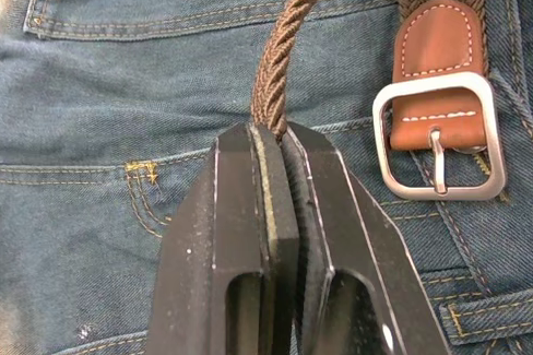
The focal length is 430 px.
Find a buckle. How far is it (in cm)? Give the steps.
Position in the image: (471, 81)
Edge pixels: (427, 77), (447, 199)
Span in the image = sqrt((447 - 427)**2 + (199 - 77)**2) = 124 px
True span ~ 4.1 cm
Depth = focal length * true span / span in the image = 430 * 4.1 / 124 = 14.2 cm
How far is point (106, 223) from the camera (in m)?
0.22
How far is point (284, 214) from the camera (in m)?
0.07
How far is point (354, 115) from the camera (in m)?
0.17
